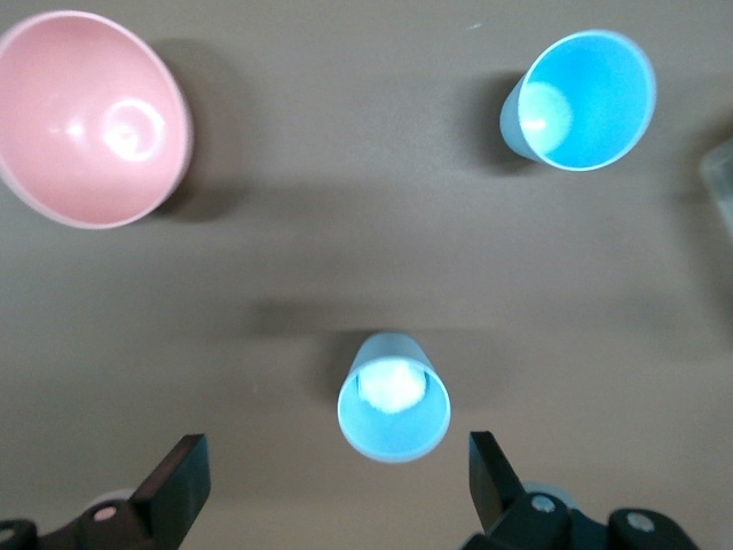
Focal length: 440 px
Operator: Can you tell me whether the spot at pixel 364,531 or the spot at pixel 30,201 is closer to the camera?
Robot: the spot at pixel 30,201
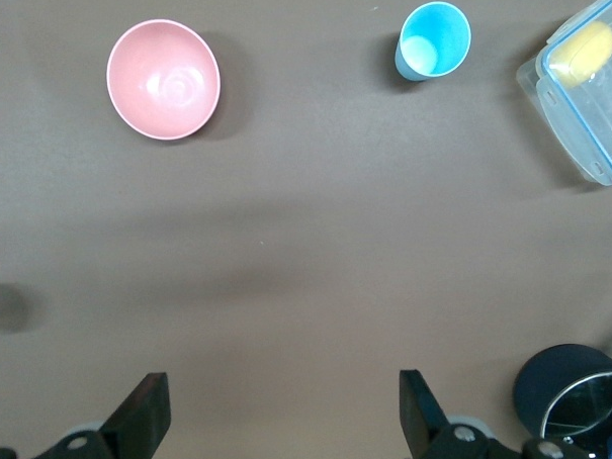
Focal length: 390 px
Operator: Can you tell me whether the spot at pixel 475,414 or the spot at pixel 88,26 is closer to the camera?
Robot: the spot at pixel 88,26
